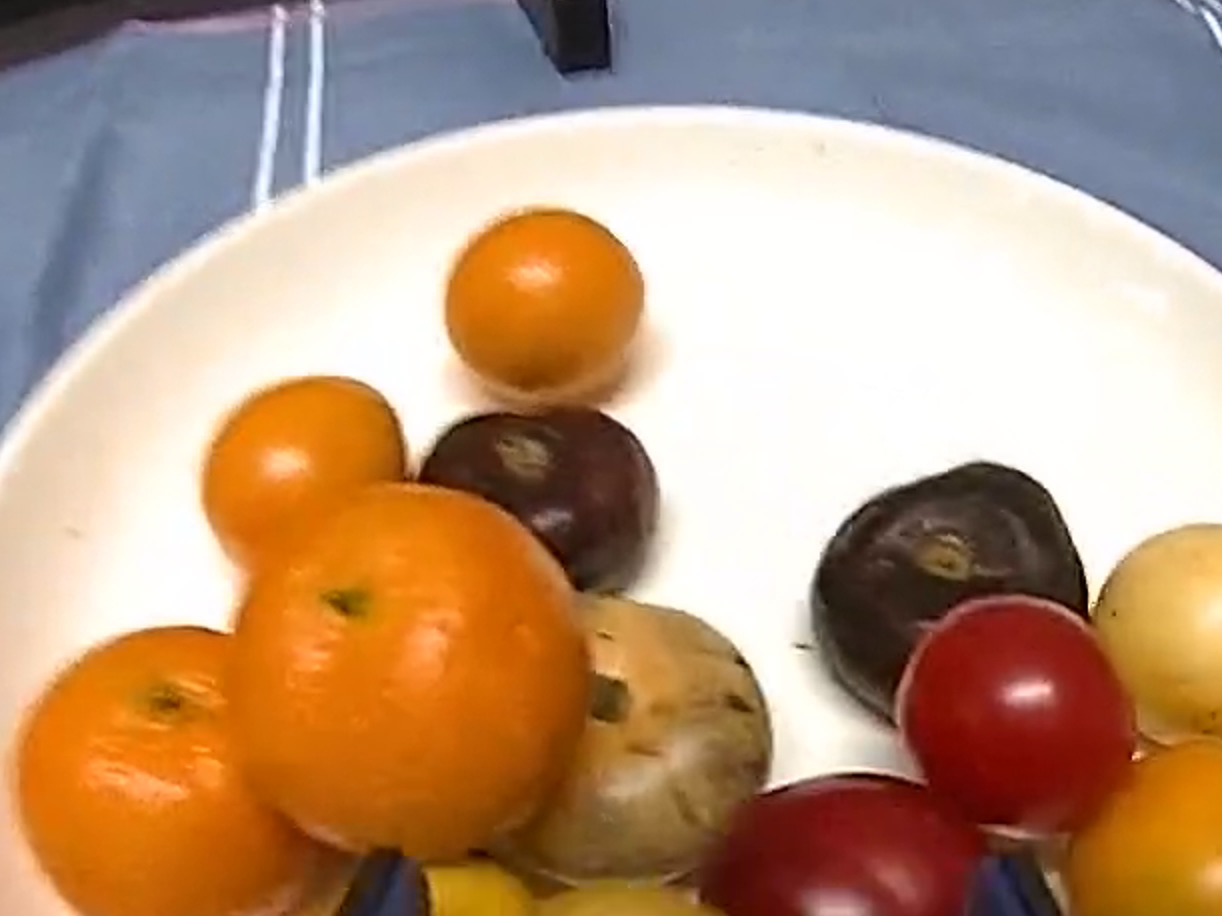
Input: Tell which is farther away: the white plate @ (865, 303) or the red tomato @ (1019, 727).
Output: the white plate
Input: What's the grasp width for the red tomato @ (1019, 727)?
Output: about 2.8 cm
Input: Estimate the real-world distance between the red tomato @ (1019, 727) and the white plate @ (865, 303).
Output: about 13.0 cm
